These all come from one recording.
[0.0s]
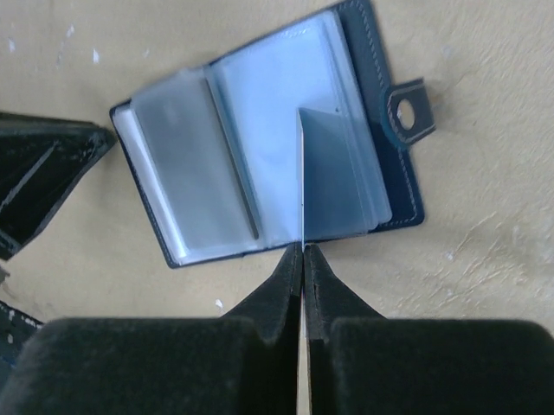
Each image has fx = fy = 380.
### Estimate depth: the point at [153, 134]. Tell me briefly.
That's 209 millimetres.

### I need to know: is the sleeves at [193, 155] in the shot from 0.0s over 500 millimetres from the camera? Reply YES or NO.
NO

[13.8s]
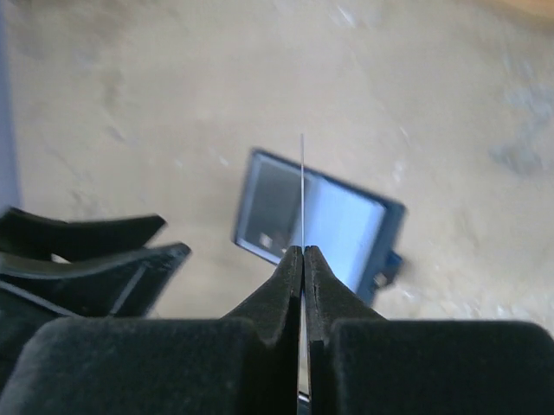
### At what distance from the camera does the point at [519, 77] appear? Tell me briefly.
Somewhere near 239 millimetres.

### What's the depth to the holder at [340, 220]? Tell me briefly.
Roughly 319 millimetres.

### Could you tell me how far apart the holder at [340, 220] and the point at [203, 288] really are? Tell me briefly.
Straight line: 207 millimetres.

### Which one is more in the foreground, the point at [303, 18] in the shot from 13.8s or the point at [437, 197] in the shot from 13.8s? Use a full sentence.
That would be the point at [437, 197] in the shot from 13.8s.

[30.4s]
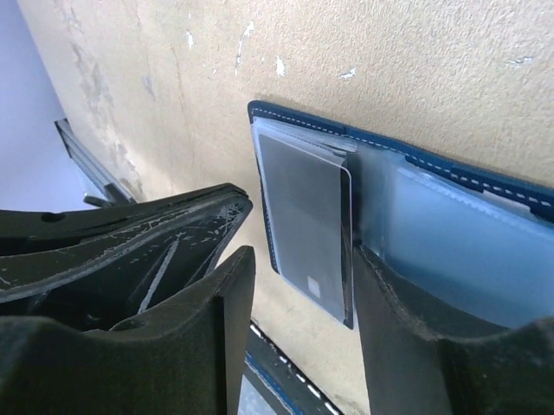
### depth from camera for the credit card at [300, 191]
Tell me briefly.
I'd estimate 157 millimetres.

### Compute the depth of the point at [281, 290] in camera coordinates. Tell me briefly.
251 millimetres from the camera.

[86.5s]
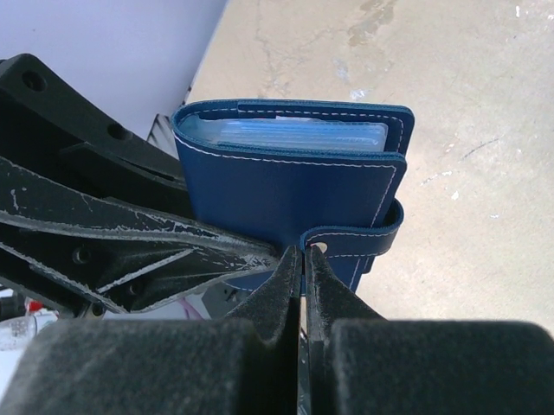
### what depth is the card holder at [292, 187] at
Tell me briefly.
Approximately 126 millimetres.

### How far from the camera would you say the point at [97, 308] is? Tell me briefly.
Around 177 millimetres.

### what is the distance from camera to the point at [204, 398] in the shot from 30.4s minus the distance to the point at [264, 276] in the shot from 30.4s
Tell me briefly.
That's about -183 millimetres.

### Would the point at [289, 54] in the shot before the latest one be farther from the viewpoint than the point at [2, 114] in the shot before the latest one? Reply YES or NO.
NO

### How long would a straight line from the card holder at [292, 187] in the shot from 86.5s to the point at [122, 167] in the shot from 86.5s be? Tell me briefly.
That's roughly 73 millimetres.

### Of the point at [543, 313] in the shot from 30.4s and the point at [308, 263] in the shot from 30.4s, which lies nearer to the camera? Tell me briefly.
Should be the point at [543, 313] in the shot from 30.4s.

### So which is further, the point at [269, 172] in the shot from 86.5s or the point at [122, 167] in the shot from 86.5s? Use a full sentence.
The point at [122, 167] in the shot from 86.5s, it's more distant.

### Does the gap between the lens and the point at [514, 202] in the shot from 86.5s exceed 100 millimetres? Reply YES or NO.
YES

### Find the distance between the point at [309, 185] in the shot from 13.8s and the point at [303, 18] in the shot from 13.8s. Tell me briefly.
About 145 millimetres, straight-line.

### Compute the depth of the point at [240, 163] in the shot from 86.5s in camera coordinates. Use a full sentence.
The point at [240, 163] in the shot from 86.5s sits about 120 millimetres away.

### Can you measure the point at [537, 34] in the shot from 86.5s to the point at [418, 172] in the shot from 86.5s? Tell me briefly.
Around 141 millimetres, point to point.

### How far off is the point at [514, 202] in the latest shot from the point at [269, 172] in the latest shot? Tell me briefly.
About 250 millimetres apart.

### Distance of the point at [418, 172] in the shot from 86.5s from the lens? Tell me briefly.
It's 344 millimetres away.

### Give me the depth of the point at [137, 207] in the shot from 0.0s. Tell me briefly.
Its depth is about 249 millimetres.

